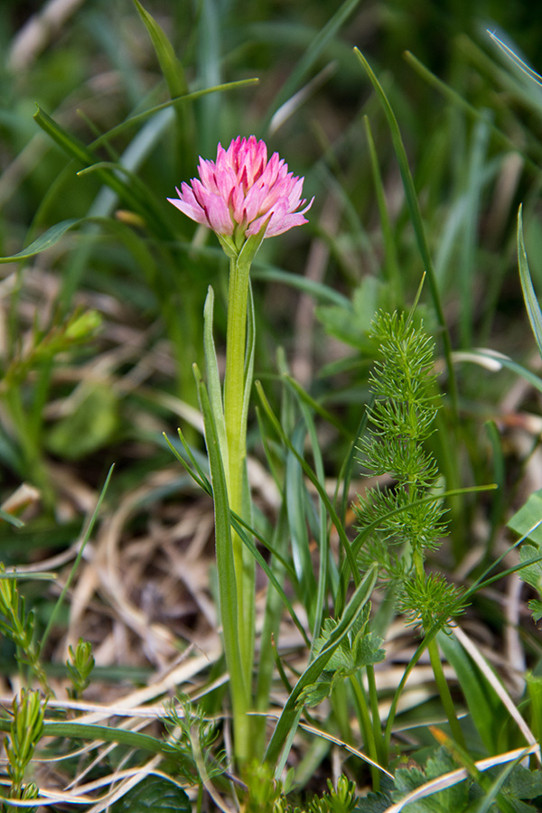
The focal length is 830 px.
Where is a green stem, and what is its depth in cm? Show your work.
Location: (238, 481)
Endpoints: (235, 257), (246, 756)
Apparent span = √((246 - 235)² + (756 - 257)²) = 499 px
Actual span ≈ 8.0 cm
Depth = focal length · actual span / apparent span = 830 · 8.0 / 499 = 13.3 cm
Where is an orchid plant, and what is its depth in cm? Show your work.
Location: (240, 235)
Endpoints: (240, 140), (240, 763)
Apparent span = 763 - 140 = 623 px
Actual span ≈ 9.6 cm
Depth = focal length · actual span / apparent span = 830 · 9.6 / 623 = 12.8 cm
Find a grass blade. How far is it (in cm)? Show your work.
Location: (414, 219)
Endpoints: (357, 48), (454, 411)
Apparent span = √((454 - 357)² + (411 - 48)²) = 376 px
Actual span ≈ 7.1 cm
Depth = focal length · actual span / apparent span = 830 · 7.1 / 376 = 15.7 cm
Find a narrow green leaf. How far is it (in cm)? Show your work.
Location: (225, 556)
Endpoints: (195, 367), (241, 716)
Apparent span = √((241 - 195)² + (716 - 367)²) = 352 px
Actual span ≈ 5.6 cm
Depth = focal length · actual span / apparent span = 830 · 5.6 / 352 = 13.2 cm
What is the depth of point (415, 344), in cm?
13.1
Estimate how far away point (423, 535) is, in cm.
12.8
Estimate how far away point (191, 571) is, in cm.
19.3
